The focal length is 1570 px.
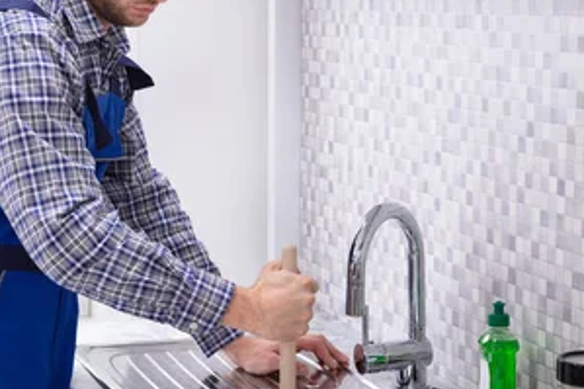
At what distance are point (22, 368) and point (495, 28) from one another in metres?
0.83

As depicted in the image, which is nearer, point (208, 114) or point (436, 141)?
point (436, 141)

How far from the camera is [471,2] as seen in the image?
7.64ft

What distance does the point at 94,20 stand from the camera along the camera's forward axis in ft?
7.21

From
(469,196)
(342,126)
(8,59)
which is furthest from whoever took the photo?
(342,126)

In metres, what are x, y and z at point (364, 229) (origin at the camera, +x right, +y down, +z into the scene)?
(0.10, 0.05, 2.25)

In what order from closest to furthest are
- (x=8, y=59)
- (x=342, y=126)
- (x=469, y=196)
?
(x=8, y=59)
(x=469, y=196)
(x=342, y=126)

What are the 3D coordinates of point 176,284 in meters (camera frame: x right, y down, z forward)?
(-0.15, 0.11, 1.98)

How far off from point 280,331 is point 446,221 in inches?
19.9

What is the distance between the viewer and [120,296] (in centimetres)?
197

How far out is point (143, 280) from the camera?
1.97 meters

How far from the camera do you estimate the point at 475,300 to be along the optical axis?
2.35 meters

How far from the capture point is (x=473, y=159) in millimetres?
2341

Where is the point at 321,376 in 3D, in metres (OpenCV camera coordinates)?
(0.05, 0.29, 2.48)

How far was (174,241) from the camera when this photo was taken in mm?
2527

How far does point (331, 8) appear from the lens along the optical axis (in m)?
2.97

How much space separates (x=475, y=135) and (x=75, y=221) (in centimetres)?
69

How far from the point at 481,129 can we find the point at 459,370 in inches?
14.7

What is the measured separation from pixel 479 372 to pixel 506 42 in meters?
0.48

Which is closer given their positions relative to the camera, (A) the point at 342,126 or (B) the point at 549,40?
(B) the point at 549,40

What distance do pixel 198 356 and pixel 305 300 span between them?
2.20 ft

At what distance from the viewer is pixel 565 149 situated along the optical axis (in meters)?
2.06
